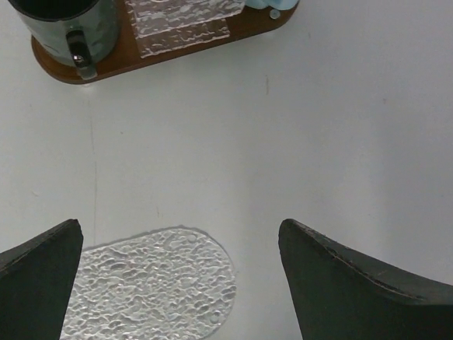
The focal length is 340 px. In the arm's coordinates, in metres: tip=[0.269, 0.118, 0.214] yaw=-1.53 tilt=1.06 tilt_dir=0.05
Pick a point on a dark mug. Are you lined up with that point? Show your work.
Dark mug: at (73, 26)
Where the gripper would land if it went straight down: (182, 238)
Error right in the picture: about -0.090 m
Error up in the picture: about 0.171 m
Picture right, in the arm's axes = (cos(yaw), sin(yaw)) = (cos(-1.53), sin(-1.53)) = (0.041, -0.999)
Picture up, in the arm's axes = (-sin(yaw), cos(yaw)) = (0.999, 0.041)
Move = error right * picture right + error up * picture up = -0.090 * (0.041, -0.999) + 0.171 * (0.999, 0.041) = (0.167, 0.097) m
Target = tip + move = (0.269, 0.118) + (0.167, 0.097) = (0.436, 0.215) m
Length of the move = sqrt(0.167^2 + 0.097^2) = 0.193 m
Lined up (within 0.02 m)? 0.193 >= 0.02, so no
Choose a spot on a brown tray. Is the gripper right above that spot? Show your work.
Brown tray: at (251, 22)
Where the gripper would land if it went straight down: (182, 238)
Error right in the picture: about 0.077 m
Error up in the picture: about 0.236 m
Picture right, in the arm's axes = (cos(yaw), sin(yaw)) = (cos(-1.53), sin(-1.53)) = (0.041, -0.999)
Picture up, in the arm's axes = (-sin(yaw), cos(yaw)) = (0.999, 0.041)
Move = error right * picture right + error up * picture up = 0.077 * (0.041, -0.999) + 0.236 * (0.999, 0.041) = (0.239, -0.067) m
Target = tip + move = (0.269, 0.118) + (0.239, -0.067) = (0.508, 0.051) m
Length of the move = sqrt(0.239^2 + (-0.067)^2) = 0.248 m
Lined up (within 0.02 m)? 0.248 >= 0.02, so no
